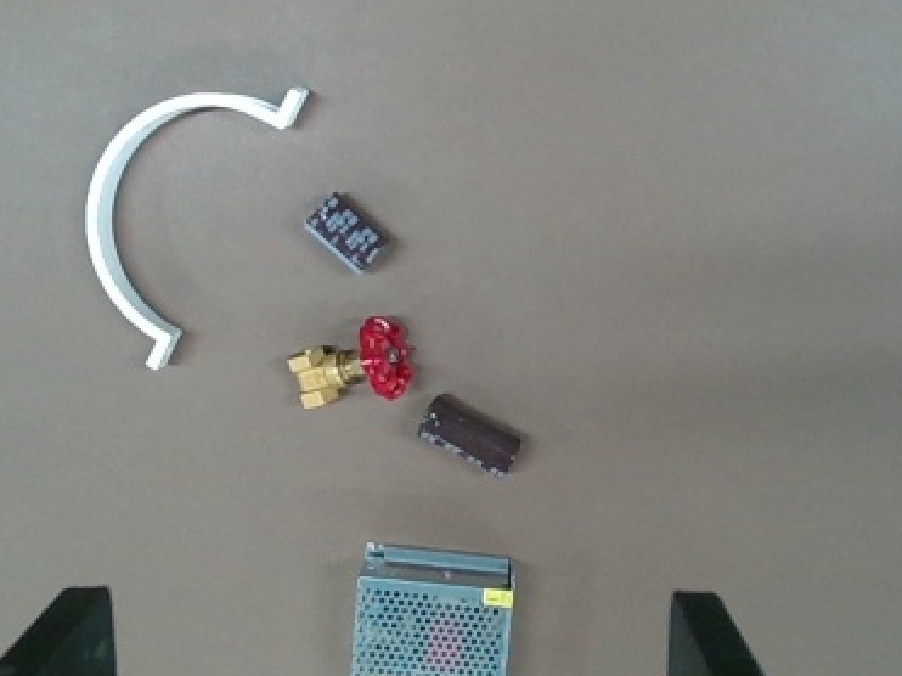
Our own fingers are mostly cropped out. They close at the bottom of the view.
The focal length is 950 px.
The TCP must translate sideways to align with the red-handled brass valve at pixel (x=380, y=361), by 3.2 centimetres to the left.
The gripper's remaining advance to be level with the small dark component at pixel (x=451, y=424) is 42.6 centimetres.
The lateral offset of the small dark component at pixel (x=451, y=424) from the gripper fingertips is 1.0 centimetres to the right.
Along the gripper's pointing direction, the red-handled brass valve at pixel (x=380, y=361) lies ahead of the fingertips by 40.1 centimetres.
